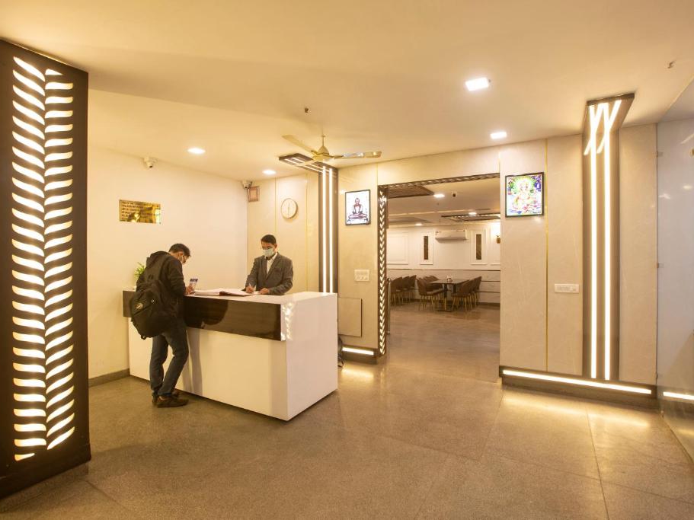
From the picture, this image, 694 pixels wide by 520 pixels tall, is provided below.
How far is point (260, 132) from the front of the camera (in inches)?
153

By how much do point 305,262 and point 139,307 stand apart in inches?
110

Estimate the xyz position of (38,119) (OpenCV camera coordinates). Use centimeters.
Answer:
(-202, -92, 233)

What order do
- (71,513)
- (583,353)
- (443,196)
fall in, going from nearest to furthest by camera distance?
(71,513)
(583,353)
(443,196)

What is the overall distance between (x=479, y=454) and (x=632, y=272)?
2566 mm

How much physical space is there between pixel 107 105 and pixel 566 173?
15.5ft

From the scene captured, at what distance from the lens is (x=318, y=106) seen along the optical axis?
3289mm

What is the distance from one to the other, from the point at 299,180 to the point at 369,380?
10.9 feet

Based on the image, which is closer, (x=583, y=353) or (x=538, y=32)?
(x=538, y=32)

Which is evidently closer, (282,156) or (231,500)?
(231,500)

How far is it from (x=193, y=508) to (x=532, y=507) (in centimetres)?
207

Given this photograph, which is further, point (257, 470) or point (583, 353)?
point (583, 353)

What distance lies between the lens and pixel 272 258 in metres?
4.57

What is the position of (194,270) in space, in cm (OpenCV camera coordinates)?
(-233, 16, 542)

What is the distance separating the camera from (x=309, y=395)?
3474 mm

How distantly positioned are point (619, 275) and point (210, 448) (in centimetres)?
428

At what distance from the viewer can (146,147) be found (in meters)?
4.40

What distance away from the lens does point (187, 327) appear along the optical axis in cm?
369

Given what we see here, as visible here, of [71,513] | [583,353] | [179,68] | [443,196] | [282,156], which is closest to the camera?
[71,513]

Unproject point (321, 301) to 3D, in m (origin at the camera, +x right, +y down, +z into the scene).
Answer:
(-0.26, 0.42, 3.56)

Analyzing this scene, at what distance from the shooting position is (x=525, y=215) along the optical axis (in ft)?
13.5

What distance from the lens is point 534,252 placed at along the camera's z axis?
161 inches

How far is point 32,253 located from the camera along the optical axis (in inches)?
90.2
